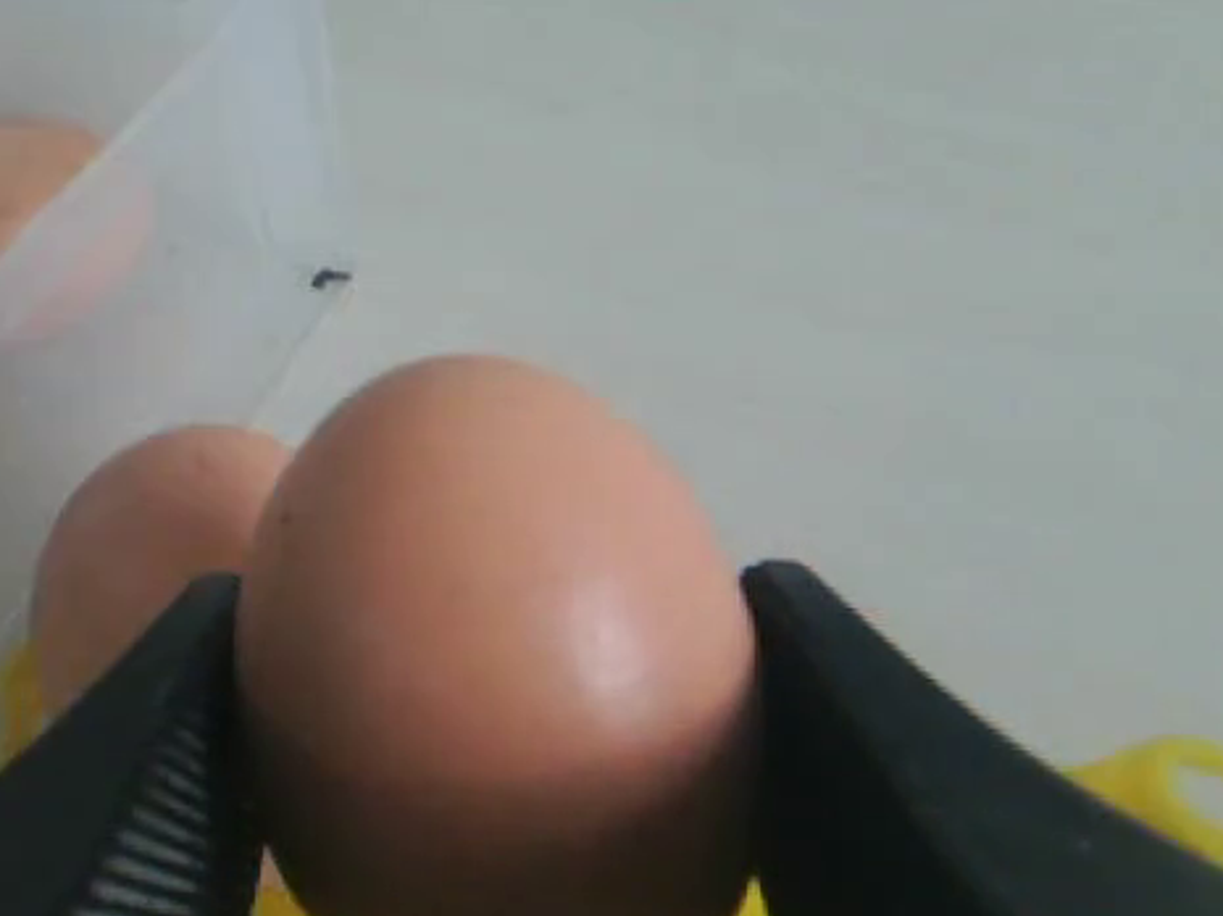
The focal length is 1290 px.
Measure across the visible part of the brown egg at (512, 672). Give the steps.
Physical size ≈ 3.9 cm
Endpoints: (240, 672), (753, 672)
Size in the image = 753 − 240 = 513 px
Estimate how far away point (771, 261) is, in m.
0.283
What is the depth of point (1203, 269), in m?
0.280
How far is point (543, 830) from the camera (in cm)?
8.7
